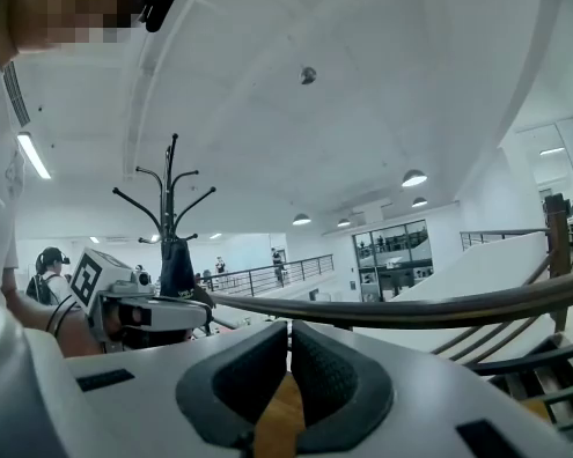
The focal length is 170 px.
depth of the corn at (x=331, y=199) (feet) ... Not in this picture.
